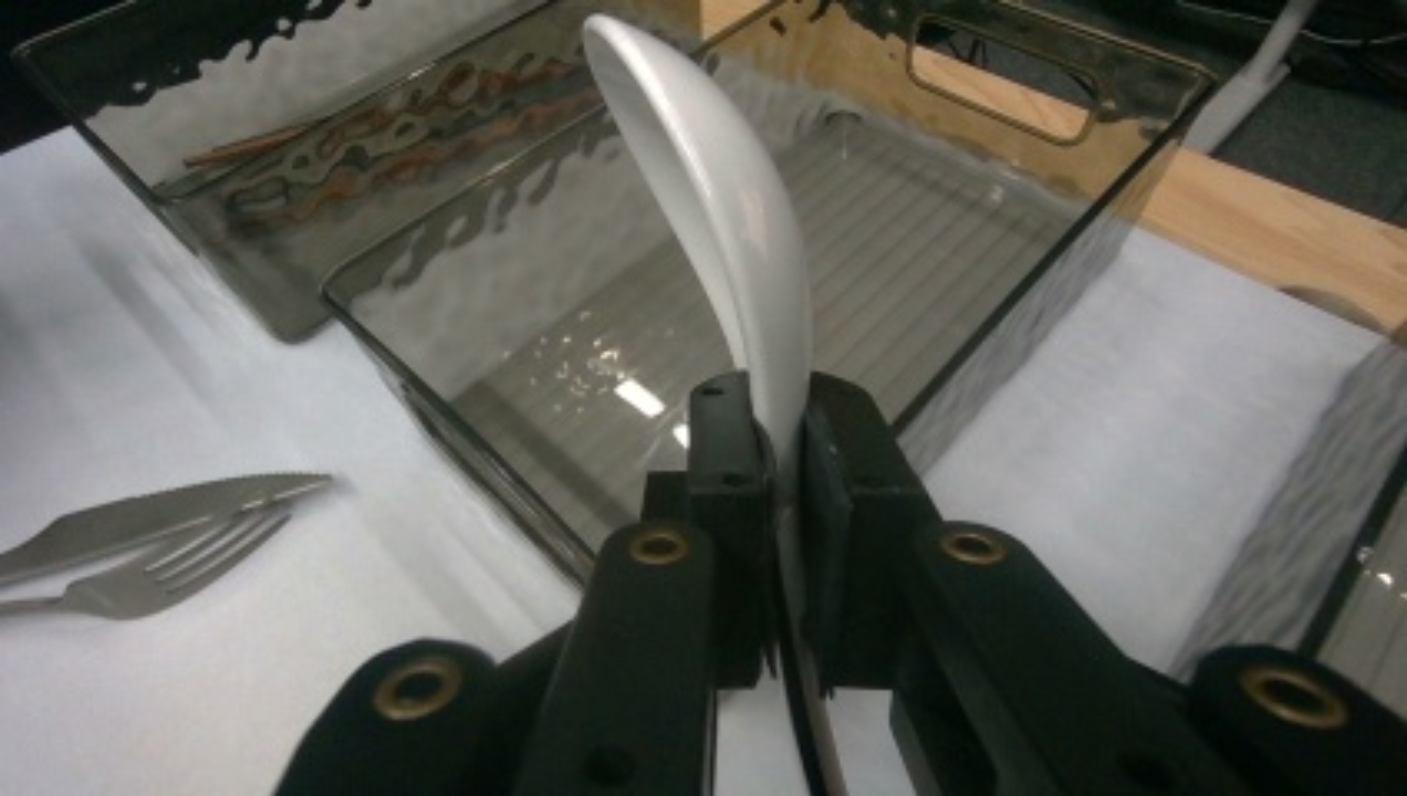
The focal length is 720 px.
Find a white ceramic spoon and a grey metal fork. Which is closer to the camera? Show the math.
White ceramic spoon: pixel (695, 147), depth: about 9.2 cm
Grey metal fork: pixel (134, 588), depth: about 22.4 cm
Comparison: 9.2 < 22.4
Answer: white ceramic spoon
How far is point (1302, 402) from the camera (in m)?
0.253
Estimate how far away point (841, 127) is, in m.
0.355
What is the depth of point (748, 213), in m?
0.092
